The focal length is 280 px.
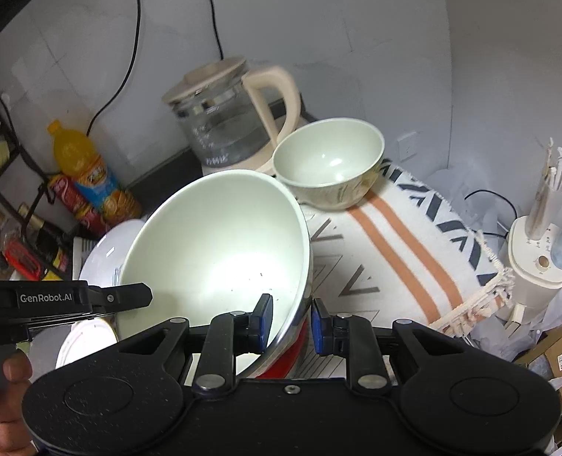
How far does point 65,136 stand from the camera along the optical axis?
37.2cm

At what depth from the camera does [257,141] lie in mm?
420

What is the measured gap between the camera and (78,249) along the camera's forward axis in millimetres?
450

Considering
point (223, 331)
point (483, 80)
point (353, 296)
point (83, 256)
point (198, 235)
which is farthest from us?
point (483, 80)

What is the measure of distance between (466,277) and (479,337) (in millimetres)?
471

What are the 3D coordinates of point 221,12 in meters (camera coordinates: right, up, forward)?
(-0.118, 0.414, 0.399)

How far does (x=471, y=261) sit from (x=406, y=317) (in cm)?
10.1

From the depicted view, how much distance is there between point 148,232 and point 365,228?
0.250 m

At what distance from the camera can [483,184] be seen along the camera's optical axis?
31.62 inches

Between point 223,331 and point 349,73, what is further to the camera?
point 349,73

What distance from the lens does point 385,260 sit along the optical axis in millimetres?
297

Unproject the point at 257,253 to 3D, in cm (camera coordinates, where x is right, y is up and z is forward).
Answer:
(-1.7, -1.8, 19.6)

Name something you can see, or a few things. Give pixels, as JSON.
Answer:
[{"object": "white appliance", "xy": [540, 265]}]

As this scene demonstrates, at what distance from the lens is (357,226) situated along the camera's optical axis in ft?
1.105

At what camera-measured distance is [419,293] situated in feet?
0.853

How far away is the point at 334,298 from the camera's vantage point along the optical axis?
29.0cm

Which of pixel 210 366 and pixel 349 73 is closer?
pixel 210 366

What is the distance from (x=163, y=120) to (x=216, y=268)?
1.436 feet
